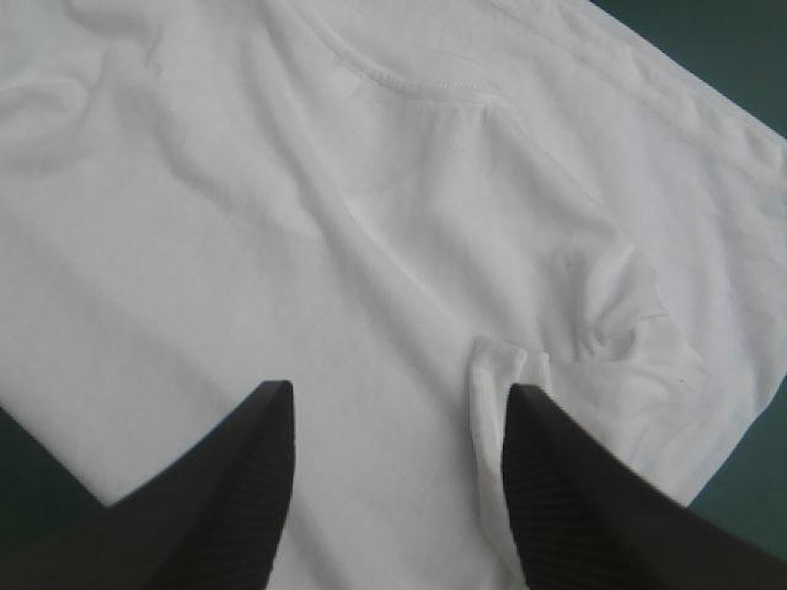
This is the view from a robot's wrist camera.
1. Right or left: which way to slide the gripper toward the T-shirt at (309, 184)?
Left.
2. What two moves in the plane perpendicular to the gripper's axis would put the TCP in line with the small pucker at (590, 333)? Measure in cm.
Right by 8.4 centimetres, down by 4.7 centimetres.
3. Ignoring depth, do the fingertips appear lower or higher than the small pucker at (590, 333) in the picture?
Lower.
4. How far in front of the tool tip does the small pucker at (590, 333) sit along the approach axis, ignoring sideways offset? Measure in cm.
13.3 centimetres.
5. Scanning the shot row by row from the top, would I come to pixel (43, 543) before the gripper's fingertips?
No.
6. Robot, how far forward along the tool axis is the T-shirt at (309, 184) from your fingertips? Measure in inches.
7.8 inches.
